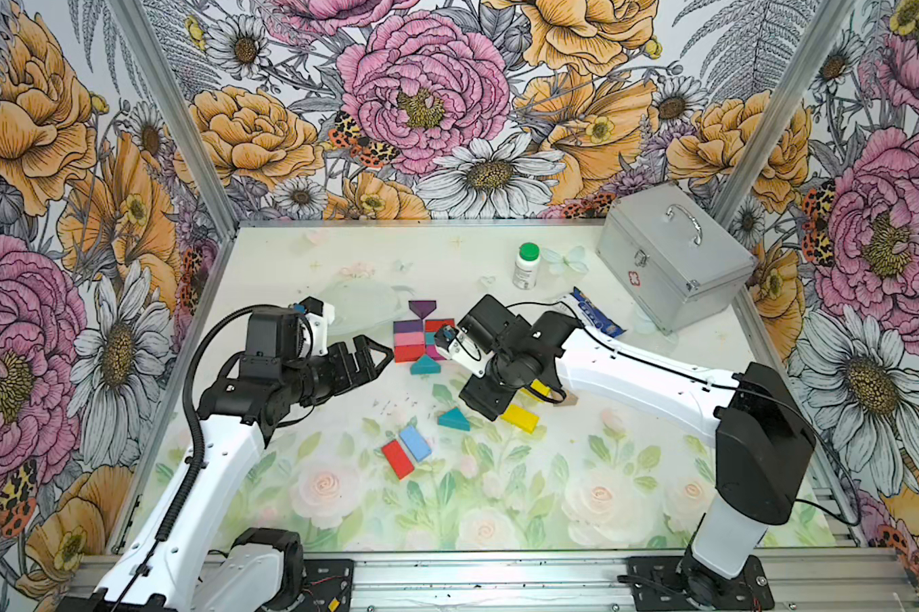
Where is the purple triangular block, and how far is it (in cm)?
(421, 308), 107.1 cm
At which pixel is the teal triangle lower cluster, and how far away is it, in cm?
(424, 365), 97.5 cm
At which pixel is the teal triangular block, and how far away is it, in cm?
(454, 418), 91.1 cm
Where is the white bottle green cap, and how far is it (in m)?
(524, 274), 1.077 m
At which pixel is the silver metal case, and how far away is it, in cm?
(651, 242), 99.3 cm
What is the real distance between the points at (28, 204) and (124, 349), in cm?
30.2
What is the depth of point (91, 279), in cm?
80.3
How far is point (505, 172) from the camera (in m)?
1.168
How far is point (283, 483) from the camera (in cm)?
85.5
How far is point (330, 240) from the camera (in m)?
1.223
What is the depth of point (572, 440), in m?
0.905
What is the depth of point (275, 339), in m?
0.613
